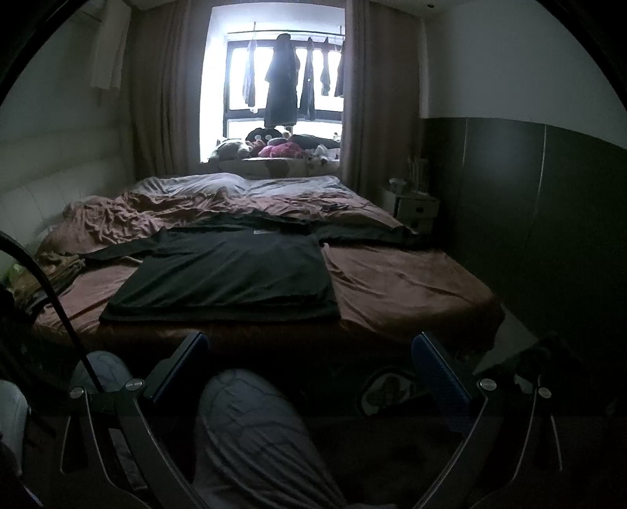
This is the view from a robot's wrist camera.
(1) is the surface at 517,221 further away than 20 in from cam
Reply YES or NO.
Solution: YES
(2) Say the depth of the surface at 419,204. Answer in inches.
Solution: roughly 65.9 in
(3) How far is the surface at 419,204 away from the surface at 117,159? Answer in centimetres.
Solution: roughly 236.6 cm
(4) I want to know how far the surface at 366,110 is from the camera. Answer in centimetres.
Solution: roughly 163.2 cm
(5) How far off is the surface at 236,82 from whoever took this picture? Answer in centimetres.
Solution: roughly 216.5 cm
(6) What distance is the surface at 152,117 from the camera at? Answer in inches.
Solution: roughly 55.0 in
